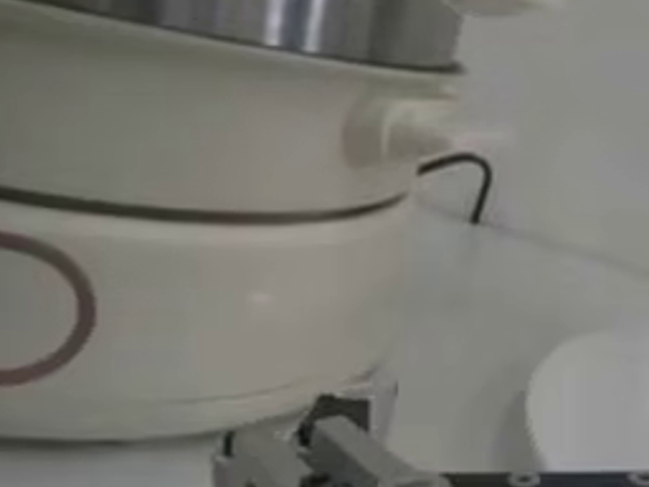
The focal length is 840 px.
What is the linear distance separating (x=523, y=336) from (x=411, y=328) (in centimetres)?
6.8

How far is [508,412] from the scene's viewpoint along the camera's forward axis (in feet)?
1.280

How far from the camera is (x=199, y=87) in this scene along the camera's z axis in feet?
0.909

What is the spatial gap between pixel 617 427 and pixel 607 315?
181 millimetres

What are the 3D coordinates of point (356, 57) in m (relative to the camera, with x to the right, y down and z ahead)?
(0.011, -0.065, 0.297)

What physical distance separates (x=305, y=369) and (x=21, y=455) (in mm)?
98

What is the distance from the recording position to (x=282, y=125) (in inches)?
11.54

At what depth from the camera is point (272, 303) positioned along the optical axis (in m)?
0.316

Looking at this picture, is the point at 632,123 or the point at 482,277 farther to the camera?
the point at 632,123

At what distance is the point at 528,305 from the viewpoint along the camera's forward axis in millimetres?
532

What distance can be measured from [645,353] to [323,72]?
25.3 centimetres

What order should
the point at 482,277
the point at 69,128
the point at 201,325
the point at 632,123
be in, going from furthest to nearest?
the point at 632,123, the point at 482,277, the point at 201,325, the point at 69,128

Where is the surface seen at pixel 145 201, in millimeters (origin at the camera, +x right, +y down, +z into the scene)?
(-55, -14, 288)

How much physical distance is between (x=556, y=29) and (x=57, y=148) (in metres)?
0.467

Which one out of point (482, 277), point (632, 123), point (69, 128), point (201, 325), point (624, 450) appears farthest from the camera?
point (632, 123)

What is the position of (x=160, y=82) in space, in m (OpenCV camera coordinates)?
(-0.048, -0.049, 0.274)

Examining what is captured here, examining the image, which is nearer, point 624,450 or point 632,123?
point 624,450

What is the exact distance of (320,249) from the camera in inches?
12.65

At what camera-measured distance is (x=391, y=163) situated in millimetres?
328

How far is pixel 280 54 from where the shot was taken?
27.7cm

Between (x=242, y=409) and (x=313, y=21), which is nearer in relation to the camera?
(x=313, y=21)

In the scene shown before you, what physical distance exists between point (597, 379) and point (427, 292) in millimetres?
152

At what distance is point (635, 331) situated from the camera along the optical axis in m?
0.441
